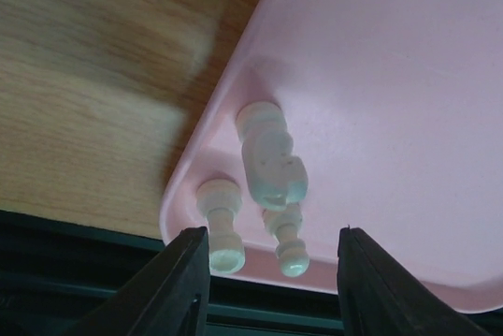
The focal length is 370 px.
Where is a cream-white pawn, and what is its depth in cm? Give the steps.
Pixel: (218, 196)
Opposite edges: (217, 180), (226, 273)
Span in pixels = √((226 − 217)² + (273 − 180)²) = 93 px
Physical span ≈ 3.2 cm
Distance = focal length × physical span ÷ span in pixels = 370 × 3.2 ÷ 93 = 12.7 cm
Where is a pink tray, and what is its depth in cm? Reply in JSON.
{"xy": [409, 36], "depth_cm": 12.0}
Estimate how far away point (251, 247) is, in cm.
16.0
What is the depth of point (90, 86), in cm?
11.0
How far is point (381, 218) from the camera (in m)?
0.17
